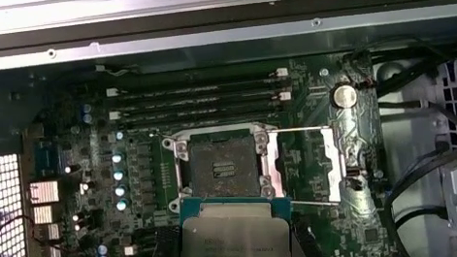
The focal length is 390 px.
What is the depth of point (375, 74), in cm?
36.1
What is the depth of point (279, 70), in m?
0.328
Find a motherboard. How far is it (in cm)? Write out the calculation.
Position in the image: (127, 142)
Edge pixels: (29, 183), (383, 168)
Size in pixels = √((383 - 29)² + (183 - 168)²) = 354 px
Physical size ≈ 30.1 cm
Distance from the camera = focal length · physical size / size in pixels = 390 · 30.1 / 354 = 33.2 cm
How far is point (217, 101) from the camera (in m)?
0.342
